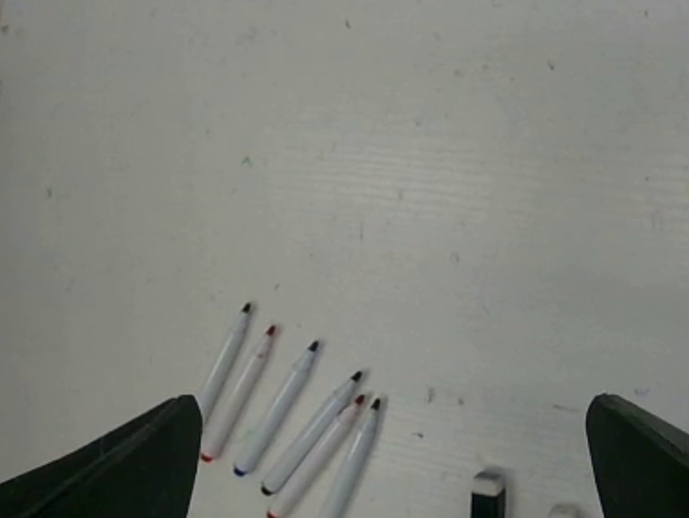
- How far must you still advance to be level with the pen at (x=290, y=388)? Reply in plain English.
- Along where the gripper points, the separation between its tips and the pen at (x=290, y=388) is 11.3cm.
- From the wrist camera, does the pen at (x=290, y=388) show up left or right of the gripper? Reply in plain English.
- With respect to the fingers, the pen at (x=290, y=388) is located on the left.
